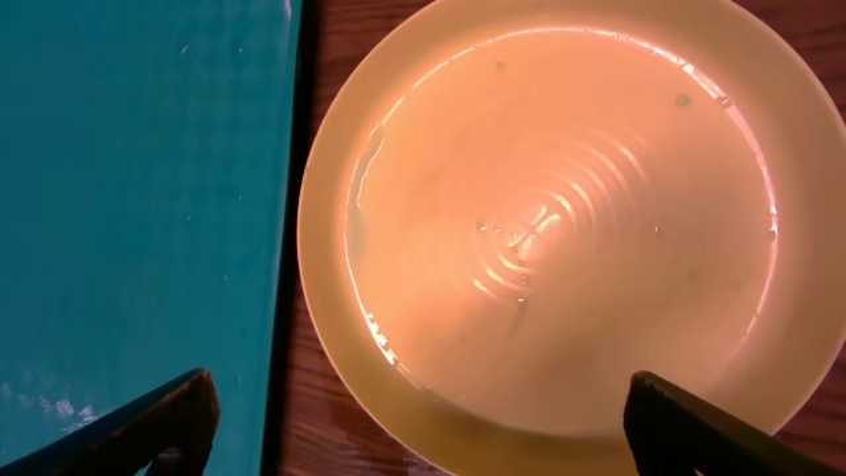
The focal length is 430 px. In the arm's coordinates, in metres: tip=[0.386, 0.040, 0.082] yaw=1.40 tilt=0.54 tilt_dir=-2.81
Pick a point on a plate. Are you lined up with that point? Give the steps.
Plate: pixel (542, 210)
Where the gripper would land: (476, 330)
Gap right in the image: about 0.026 m
Gap up in the image: about 0.047 m
Image right, in the arm's axes = (cos(yaw), sin(yaw)) = (cos(1.40), sin(1.40)) = (0.170, 0.985)
Image up, in the arm's axes = (-sin(yaw), cos(yaw)) = (-0.985, 0.170)
Move = gap right * image right + gap up * image up = 0.026 * (0.170, 0.985) + 0.047 * (-0.985, 0.170) = (-0.042, 0.034) m
Target = tip + move = (0.386, 0.040) + (-0.042, 0.034) = (0.344, 0.074) m
Distance to move = sqrt((-0.042)^2 + 0.034^2) = 0.054 m
Lined up (within 0.02 m)? 0.054 >= 0.02, so no
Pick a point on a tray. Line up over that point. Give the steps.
Tray: pixel (132, 198)
Where the gripper would land: (476, 330)
Gap right in the image: about -0.195 m
Gap up in the image: about 0.061 m
Image right, in the arm's axes = (cos(yaw), sin(yaw)) = (cos(1.40), sin(1.40)) = (0.170, 0.985)
Image up, in the arm's axes = (-sin(yaw), cos(yaw)) = (-0.985, 0.170)
Move = gap right * image right + gap up * image up = -0.195 * (0.170, 0.985) + 0.061 * (-0.985, 0.170) = (-0.093, -0.182) m
Target = tip + move = (0.386, 0.040) + (-0.093, -0.182) = (0.293, -0.142) m
Distance to move = sqrt((-0.093)^2 + (-0.182)^2) = 0.204 m
Lined up before the move (within 0.02 m)? 0.204 >= 0.02, so no
